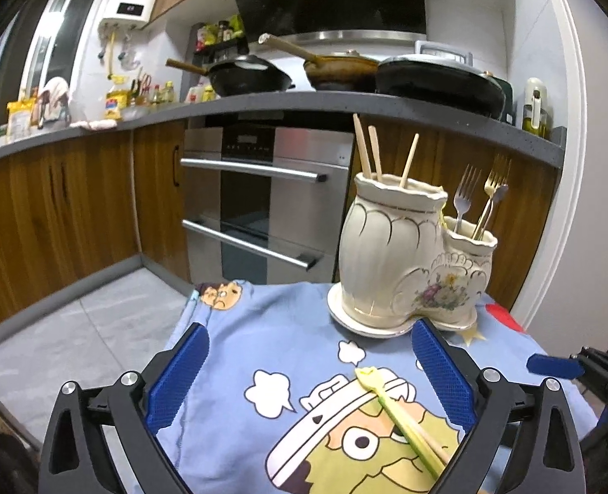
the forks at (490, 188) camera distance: 9.4 inches
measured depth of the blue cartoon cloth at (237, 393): 6.5 inches
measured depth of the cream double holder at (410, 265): 7.5 inches
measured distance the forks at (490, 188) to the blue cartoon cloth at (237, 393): 13.3 inches
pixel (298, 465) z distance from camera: 4.6 inches
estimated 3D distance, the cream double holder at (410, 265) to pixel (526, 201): 15.4 inches
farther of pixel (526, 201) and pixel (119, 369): pixel (119, 369)
